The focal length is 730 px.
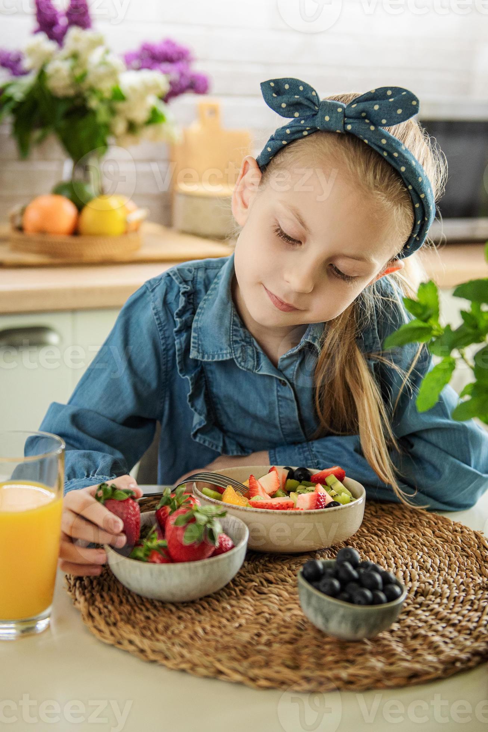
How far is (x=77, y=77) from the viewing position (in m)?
2.06

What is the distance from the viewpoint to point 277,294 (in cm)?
94

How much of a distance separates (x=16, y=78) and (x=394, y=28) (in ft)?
4.64

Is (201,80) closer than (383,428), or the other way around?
(383,428)

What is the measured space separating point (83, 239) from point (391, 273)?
1.11 meters

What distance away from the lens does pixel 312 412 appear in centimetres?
114

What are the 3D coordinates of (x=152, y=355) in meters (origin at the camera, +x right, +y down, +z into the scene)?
(-0.14, -0.02, 1.11)

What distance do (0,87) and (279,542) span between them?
186 cm

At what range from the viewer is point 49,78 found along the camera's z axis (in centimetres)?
206

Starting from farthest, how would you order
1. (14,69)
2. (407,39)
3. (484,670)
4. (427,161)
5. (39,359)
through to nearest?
(407,39), (14,69), (39,359), (427,161), (484,670)

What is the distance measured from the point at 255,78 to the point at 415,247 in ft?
6.04

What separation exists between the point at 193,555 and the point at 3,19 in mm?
2138

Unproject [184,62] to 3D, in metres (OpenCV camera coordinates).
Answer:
(-0.19, -0.97, 2.34)

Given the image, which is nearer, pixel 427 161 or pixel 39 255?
pixel 427 161

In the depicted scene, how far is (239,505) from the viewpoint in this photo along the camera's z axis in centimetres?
80

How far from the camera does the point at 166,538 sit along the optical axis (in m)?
0.70

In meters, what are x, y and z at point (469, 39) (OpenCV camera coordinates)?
(0.87, -1.26, 2.83)

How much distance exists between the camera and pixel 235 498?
82 centimetres

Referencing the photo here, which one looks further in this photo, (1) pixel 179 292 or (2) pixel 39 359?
(2) pixel 39 359

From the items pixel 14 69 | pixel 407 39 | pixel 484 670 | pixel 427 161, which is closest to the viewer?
pixel 484 670

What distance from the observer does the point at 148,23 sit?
96.4 inches

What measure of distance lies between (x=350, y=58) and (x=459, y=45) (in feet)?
1.52

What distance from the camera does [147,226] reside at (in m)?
2.53
